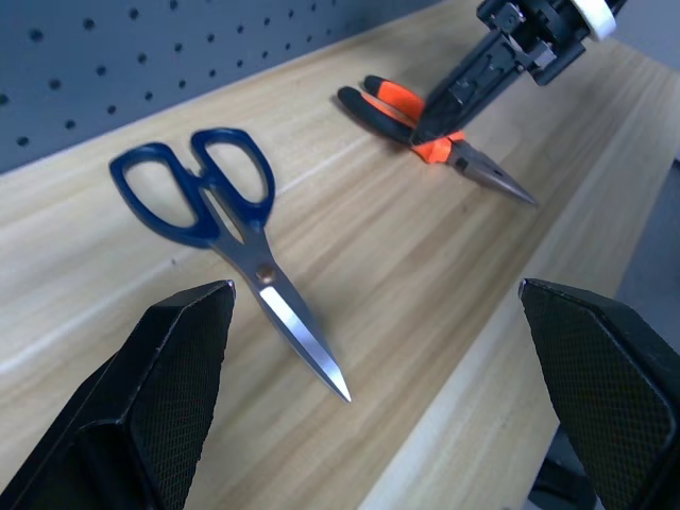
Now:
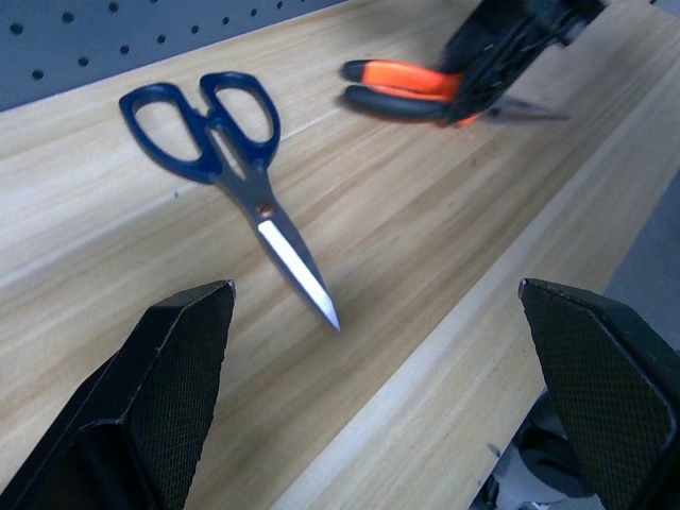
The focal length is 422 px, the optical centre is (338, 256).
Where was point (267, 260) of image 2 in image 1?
[271, 328]
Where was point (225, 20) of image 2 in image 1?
[212, 73]
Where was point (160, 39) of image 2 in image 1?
[148, 96]
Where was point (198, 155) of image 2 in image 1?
[193, 220]
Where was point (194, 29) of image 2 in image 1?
[182, 83]
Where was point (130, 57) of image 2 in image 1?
[117, 116]
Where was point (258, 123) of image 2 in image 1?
[252, 180]
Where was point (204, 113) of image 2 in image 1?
[196, 172]
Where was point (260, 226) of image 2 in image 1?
[262, 293]
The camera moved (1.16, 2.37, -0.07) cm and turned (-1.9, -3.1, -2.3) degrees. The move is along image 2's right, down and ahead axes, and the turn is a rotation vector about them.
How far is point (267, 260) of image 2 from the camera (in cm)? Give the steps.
In image 1: (271, 328)
Lens distortion: small
Corrected for the turn = (271, 328) rotated by (1.9, 3.1, 2.3) degrees = (292, 311)
Parallax in y = 311 − 260 = 51 px
Pixels from centre = 311 − 256 = 55 px
Depth = (focal length × move down − pixels from centre × move ahead) ÷ parallax = (422 × 2.37 − 55 × (-0.07)) ÷ 51 = (1000.14 − (-3.85)) ÷ 51 = 1003.99 ÷ 51 = 19.7 cm
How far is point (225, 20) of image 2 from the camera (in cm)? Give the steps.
In image 1: (212, 73)
Lens distortion: small
Corrected for the turn = (212, 73) rotated by (1.9, 3.1, 2.3) degrees = (242, 54)
Parallax in y = 54 − 20 = 34 px
Pixels from centre = 54 − 256 = -202 px
Depth = (focal length × move down − pixels from centre × move ahead) ÷ parallax = (422 × 2.37 − (-202) × (-0.07)) ÷ 34 = (1000.14 − 14.14) ÷ 34 = 986 ÷ 34 = 29.0 cm
